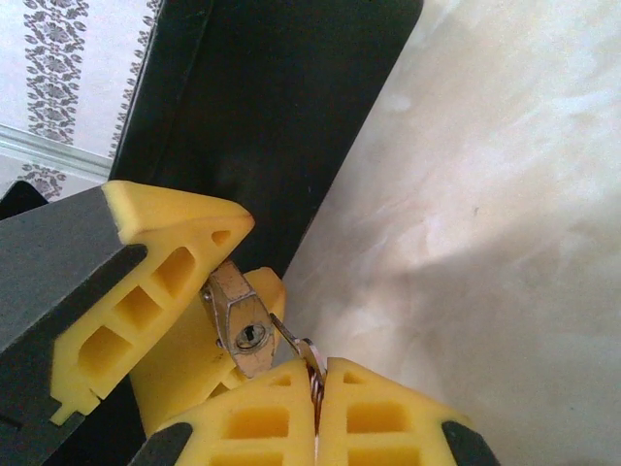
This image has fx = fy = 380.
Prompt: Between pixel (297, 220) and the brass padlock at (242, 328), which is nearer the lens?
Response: the brass padlock at (242, 328)

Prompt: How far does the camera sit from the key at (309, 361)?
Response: 3.5 inches

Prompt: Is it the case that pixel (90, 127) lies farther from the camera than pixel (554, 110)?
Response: yes

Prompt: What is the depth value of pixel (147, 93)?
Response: 4.7 inches

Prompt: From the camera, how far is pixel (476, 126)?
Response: 4.3 inches

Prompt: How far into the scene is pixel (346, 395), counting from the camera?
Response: 2.9 inches

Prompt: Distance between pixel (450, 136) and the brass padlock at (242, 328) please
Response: 3.3 inches

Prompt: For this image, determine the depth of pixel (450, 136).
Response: 4.6 inches

